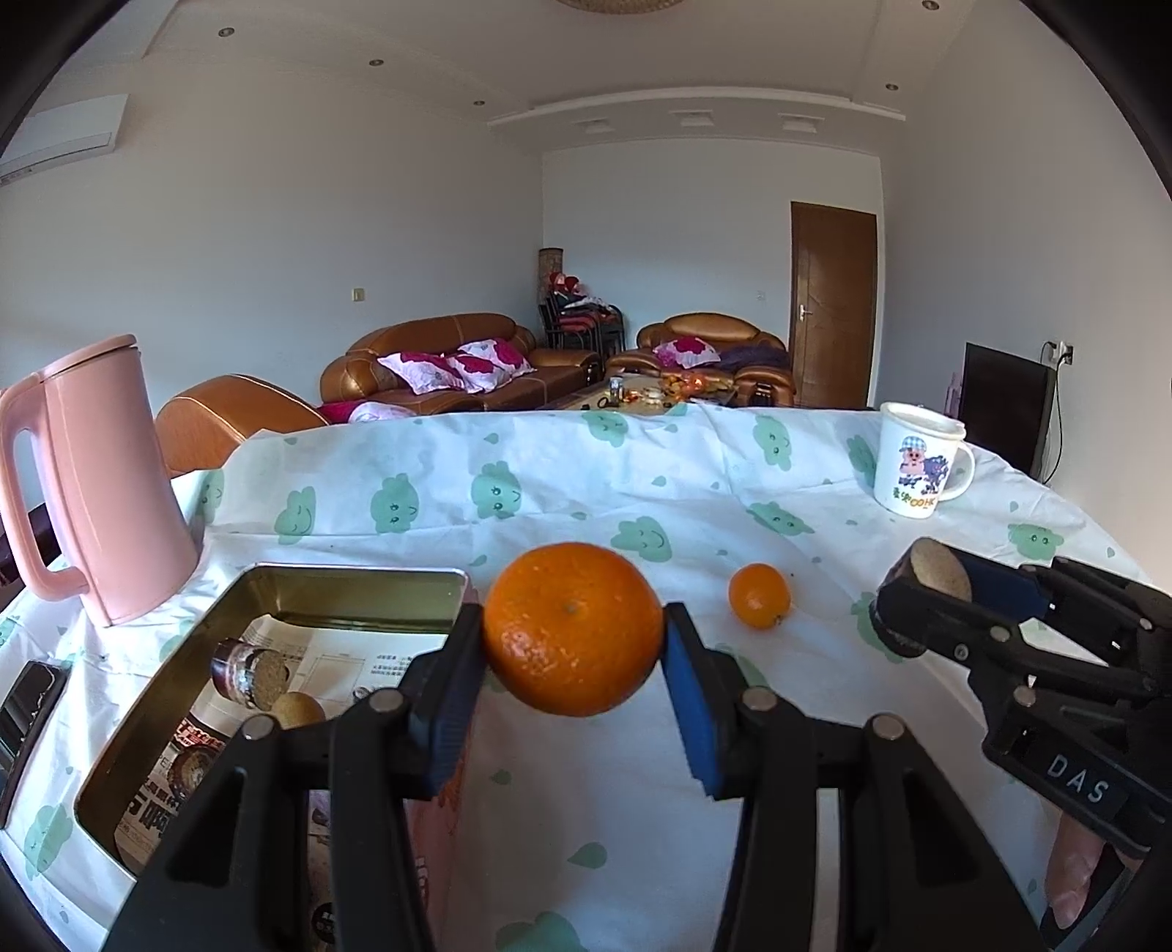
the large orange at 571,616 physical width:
4 cm.
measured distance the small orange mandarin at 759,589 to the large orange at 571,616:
17 cm.
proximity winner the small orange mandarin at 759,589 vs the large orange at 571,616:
The large orange.
